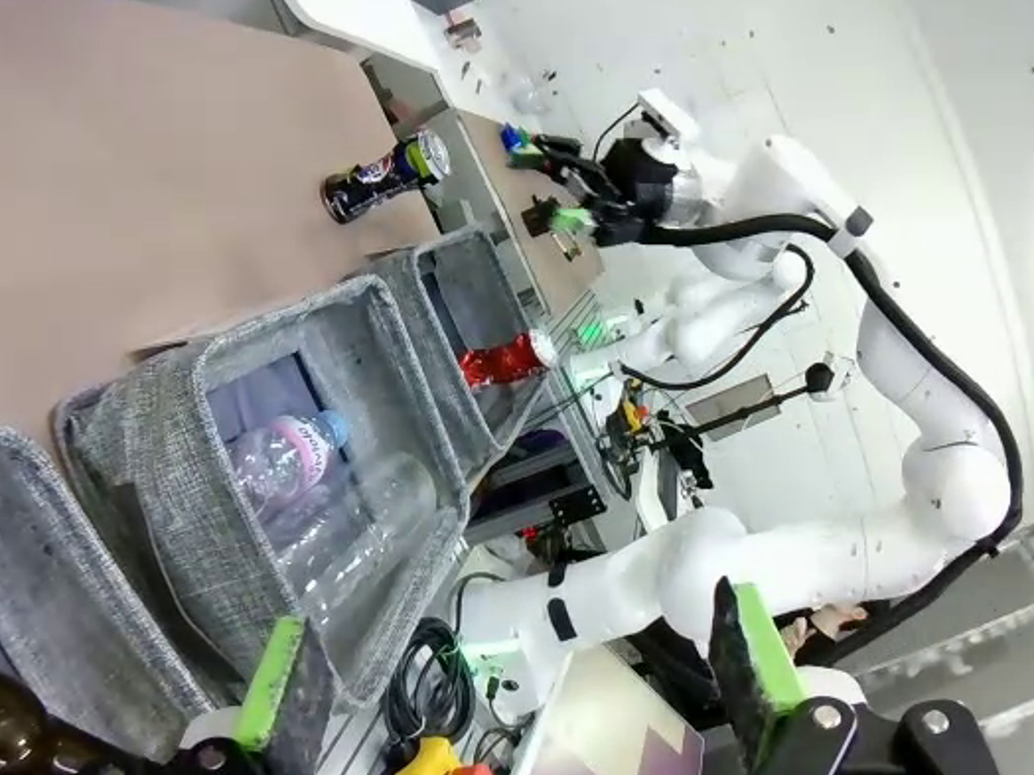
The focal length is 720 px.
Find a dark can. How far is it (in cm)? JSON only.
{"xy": [417, 162], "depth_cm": 68.7}
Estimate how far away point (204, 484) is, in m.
0.320
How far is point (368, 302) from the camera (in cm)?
56.2
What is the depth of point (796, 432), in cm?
336.8
